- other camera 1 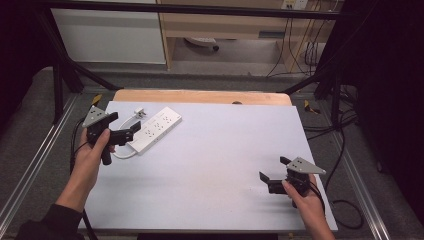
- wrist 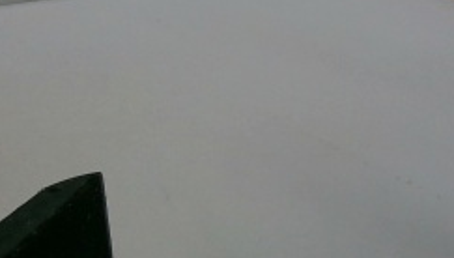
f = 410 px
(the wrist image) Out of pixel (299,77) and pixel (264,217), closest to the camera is pixel (264,217).
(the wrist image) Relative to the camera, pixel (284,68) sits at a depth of two hundred eighty-two millimetres.
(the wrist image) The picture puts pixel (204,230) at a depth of one hundred eighty-one millimetres.
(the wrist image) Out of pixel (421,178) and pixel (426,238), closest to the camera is pixel (426,238).
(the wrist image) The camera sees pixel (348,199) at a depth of one hundred eighty-six millimetres.
